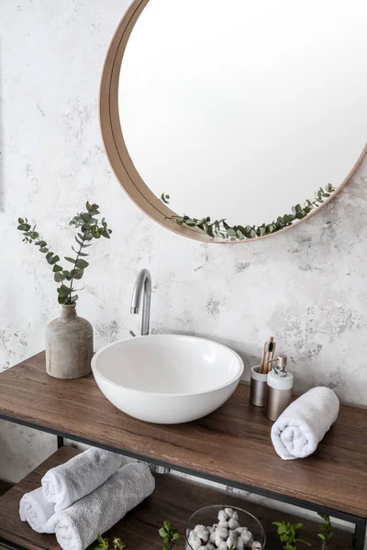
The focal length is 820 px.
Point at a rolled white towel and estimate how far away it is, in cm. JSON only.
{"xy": [79, 476], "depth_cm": 216.4}
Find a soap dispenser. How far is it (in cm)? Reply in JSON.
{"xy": [278, 389], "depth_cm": 197.5}
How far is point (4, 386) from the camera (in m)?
2.136
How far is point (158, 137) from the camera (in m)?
2.206
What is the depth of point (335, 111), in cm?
200.2
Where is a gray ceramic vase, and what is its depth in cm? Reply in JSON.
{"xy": [69, 345], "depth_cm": 216.9}
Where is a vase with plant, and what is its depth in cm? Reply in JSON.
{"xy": [69, 324], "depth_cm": 218.6}
